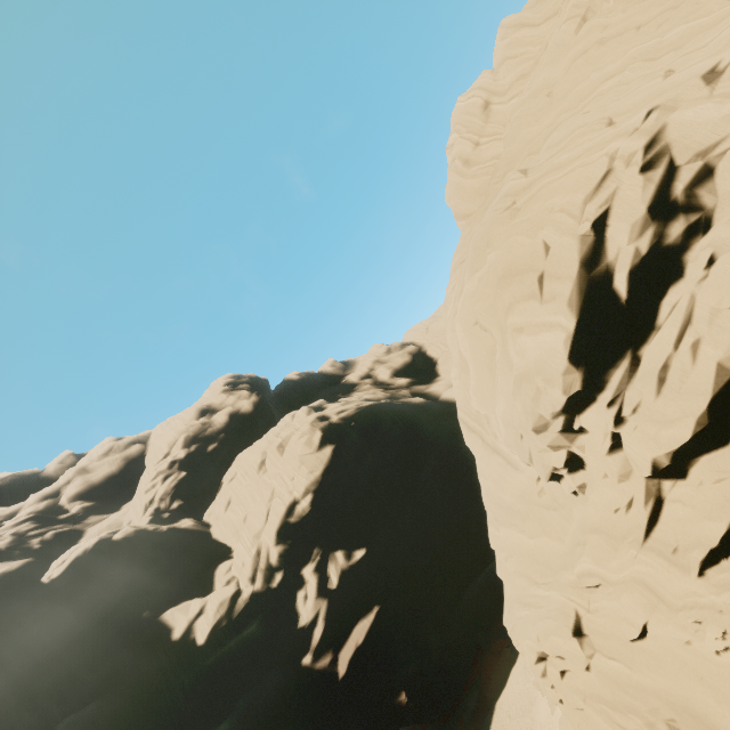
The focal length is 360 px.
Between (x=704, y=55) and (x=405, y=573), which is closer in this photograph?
(x=704, y=55)

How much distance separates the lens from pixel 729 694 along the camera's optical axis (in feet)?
41.2

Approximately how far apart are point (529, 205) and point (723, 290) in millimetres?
7404

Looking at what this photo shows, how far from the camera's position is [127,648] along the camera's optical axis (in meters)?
41.9

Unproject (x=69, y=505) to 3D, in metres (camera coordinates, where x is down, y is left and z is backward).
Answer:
(25.86, 54.33, -67.00)

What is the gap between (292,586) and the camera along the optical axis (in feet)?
147

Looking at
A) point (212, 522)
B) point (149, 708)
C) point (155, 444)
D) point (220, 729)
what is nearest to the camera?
point (220, 729)

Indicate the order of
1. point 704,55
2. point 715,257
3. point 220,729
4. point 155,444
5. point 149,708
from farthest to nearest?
point 155,444, point 149,708, point 220,729, point 704,55, point 715,257

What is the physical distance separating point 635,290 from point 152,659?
2220 inches

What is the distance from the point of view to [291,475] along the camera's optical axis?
5006 cm

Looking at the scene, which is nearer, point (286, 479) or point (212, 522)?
point (286, 479)

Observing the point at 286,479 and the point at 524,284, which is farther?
the point at 286,479

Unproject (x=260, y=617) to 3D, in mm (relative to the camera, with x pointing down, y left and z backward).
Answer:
(30737, 12697, -44406)

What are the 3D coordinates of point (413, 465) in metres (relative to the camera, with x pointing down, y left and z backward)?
(15.03, -7.22, -54.34)

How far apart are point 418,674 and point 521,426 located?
37.3m

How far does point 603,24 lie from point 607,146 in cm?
1190

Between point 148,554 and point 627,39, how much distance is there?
231ft

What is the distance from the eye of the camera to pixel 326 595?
4303 centimetres

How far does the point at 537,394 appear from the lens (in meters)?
15.4

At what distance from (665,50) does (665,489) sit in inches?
711

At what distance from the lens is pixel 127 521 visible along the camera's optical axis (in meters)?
60.8

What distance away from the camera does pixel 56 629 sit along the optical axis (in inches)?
1783

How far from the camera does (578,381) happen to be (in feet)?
46.4
